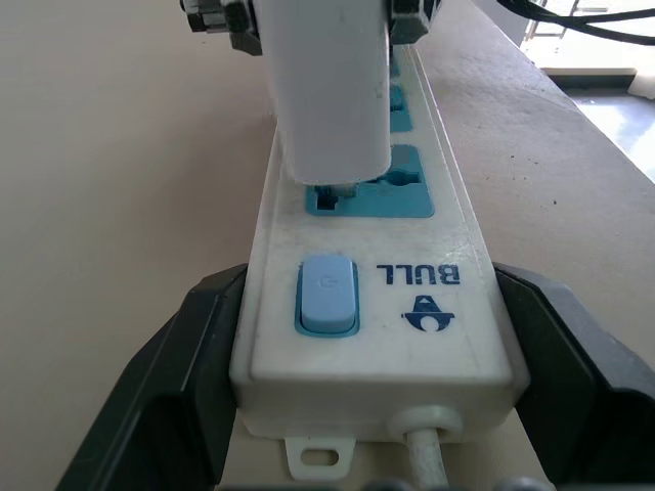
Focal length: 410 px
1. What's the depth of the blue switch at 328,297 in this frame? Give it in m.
Close to 0.083 m.
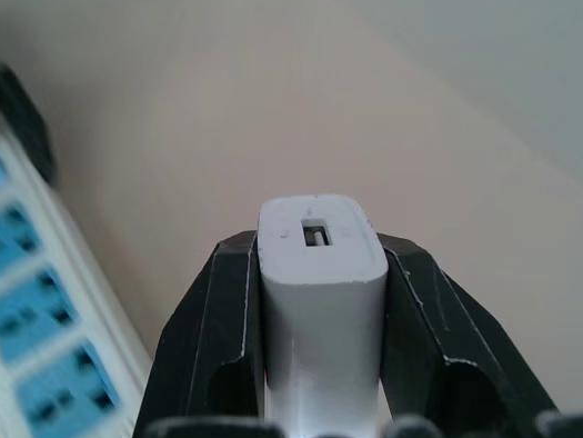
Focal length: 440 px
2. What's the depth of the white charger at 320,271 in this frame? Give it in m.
Close to 0.075 m.
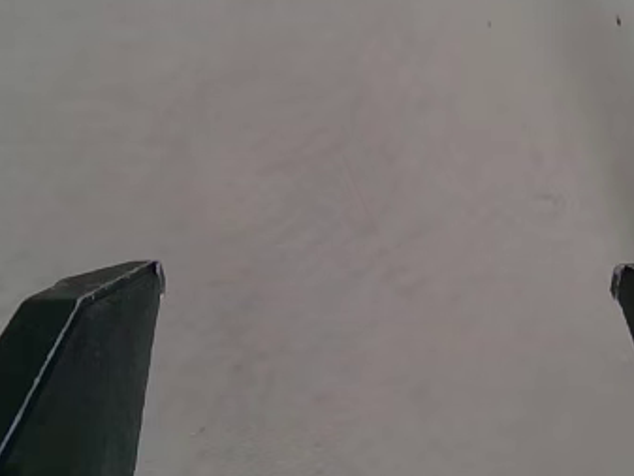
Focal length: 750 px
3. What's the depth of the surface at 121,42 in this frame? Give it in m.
Close to 0.184 m.
